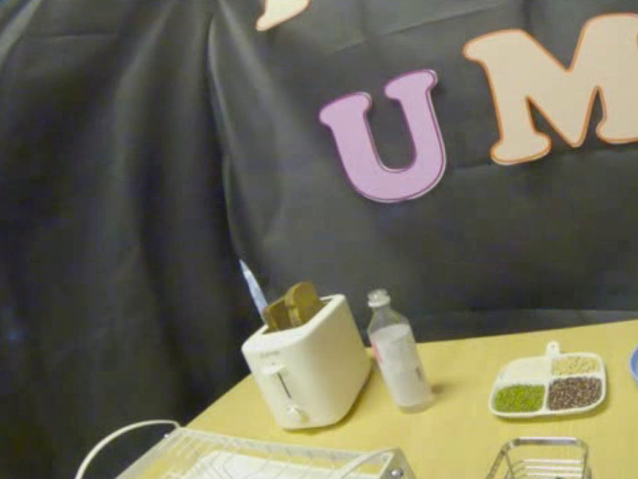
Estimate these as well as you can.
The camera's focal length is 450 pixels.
Query: depth of the spot at pixel (475, 430)
A) 198.1 centimeters
B) 97.4 centimeters
C) 47.9 centimeters
D) 402.7 centimeters
Result: C
Query: depth of the spot at pixel (290, 157)
A) 112.5 centimeters
B) 54.9 centimeters
C) 26.8 centimeters
Result: A
Query: depth of the spot at pixel (263, 157)
A) 116.8 centimeters
B) 247.2 centimeters
C) 55.2 centimeters
Result: A
Query: depth of the spot at pixel (544, 404)
A) 338.9 centimeters
B) 88.4 centimeters
C) 45.1 centimeters
D) 173.0 centimeters
Result: C
Query: depth of the spot at pixel (474, 425)
A) 34.3 centimeters
B) 24.1 centimeters
C) 49.0 centimeters
Result: C
Query: depth of the spot at pixel (516, 276)
A) 176.2 centimeters
B) 82.0 centimeters
Result: B
